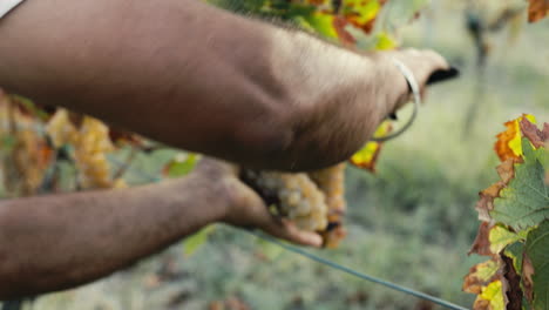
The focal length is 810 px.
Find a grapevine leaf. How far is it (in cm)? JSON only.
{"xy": [371, 149], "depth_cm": 87.4}
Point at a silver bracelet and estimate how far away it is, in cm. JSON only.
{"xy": [415, 98], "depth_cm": 72.7}
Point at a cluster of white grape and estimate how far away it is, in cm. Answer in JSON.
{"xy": [305, 199], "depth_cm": 83.1}
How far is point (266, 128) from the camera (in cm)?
60.7
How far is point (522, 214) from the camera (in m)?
0.589
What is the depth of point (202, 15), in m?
0.597
